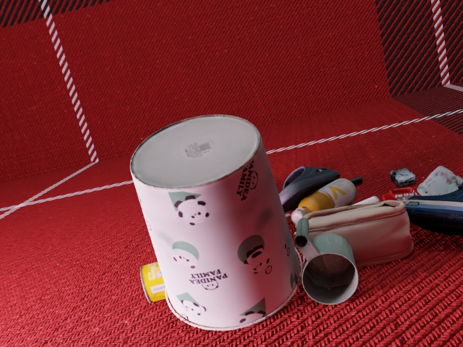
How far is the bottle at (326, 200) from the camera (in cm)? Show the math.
Edge pixels: (291, 213), (356, 189)
Physical span ~ 15.3 cm
Apparent span = sqrt((356 - 291)**2 + (213 - 189)**2) = 69 px
Focal length ~ 550 px
Distance from the camera = focal length * physical span / apparent span = 550 * 15.3 / 69 = 122.0 cm
